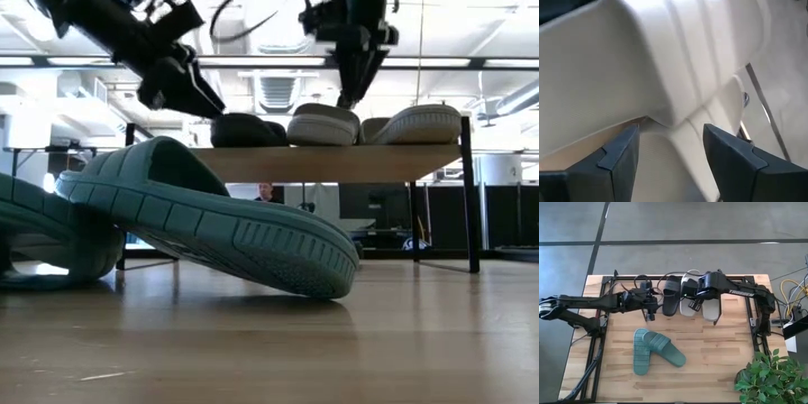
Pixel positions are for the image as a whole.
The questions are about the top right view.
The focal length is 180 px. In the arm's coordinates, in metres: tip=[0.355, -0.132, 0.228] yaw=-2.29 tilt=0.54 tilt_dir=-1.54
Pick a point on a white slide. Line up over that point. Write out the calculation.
White slide: at (592, 73)
Spot straight below the gripper: (651, 124)
Error right in the image ≈ -0.044 m
Error up in the image ≈ 0.037 m
Image right, in the arm's axes = (cos(yaw), sin(yaw)) = (cos(-2.29), sin(-2.29)) = (-0.659, -0.752)
Image up, in the arm's axes = (-sin(yaw), cos(yaw)) = (0.752, -0.659)
Move = error right × image right + error up × image up = -0.044 × (-0.659, -0.752) + 0.037 × (0.752, -0.659) = (0.057, 0.009) m
Target = tip + move = (0.355, -0.132) + (0.057, 0.009) = (0.412, -0.123) m
Length of the move = √(0.057² + 0.009²) = 0.058 m
Lined up before moving (within 0.02 m)? 0.058 ≥ 0.02, so no
